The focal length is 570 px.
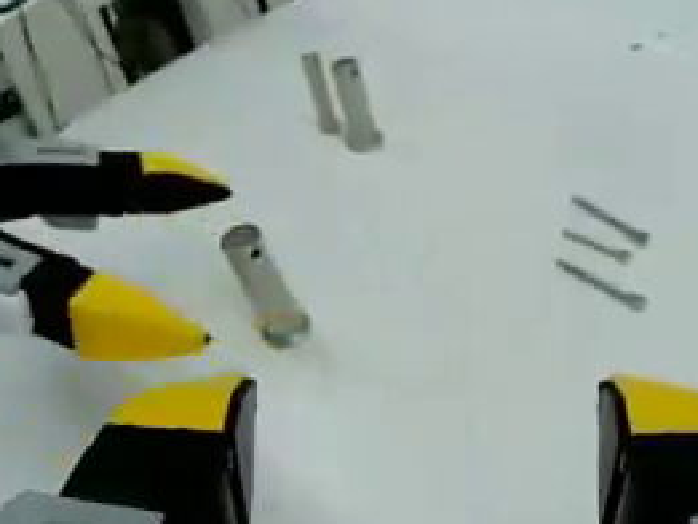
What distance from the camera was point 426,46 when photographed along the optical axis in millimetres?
495

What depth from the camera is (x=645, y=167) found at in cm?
29.9

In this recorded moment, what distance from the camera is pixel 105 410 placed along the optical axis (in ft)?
0.90

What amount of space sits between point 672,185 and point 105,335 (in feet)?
0.95

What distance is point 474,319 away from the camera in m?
0.26

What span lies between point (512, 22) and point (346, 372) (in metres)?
0.40

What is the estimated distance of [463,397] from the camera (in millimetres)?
233

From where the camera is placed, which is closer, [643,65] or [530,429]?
[530,429]

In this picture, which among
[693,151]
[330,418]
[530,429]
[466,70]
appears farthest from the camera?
[466,70]

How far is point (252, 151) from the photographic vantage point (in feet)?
1.41

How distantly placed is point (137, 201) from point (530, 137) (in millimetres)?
245

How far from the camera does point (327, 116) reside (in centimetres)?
41.2

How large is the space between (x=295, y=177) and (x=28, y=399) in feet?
0.76

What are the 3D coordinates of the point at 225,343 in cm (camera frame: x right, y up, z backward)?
(-6.4, -4.4, -29.0)

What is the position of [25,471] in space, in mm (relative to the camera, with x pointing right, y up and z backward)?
(-169, -119, -250)

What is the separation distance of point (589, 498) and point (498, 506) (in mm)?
33

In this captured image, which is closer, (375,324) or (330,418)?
(330,418)

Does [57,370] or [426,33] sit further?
[426,33]

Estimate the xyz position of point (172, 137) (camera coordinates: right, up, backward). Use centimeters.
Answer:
(-16.0, 10.5, -48.4)

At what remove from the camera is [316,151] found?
15.93 inches

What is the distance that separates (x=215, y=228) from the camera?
366 millimetres

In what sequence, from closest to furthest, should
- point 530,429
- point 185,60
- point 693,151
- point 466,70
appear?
1. point 530,429
2. point 693,151
3. point 466,70
4. point 185,60
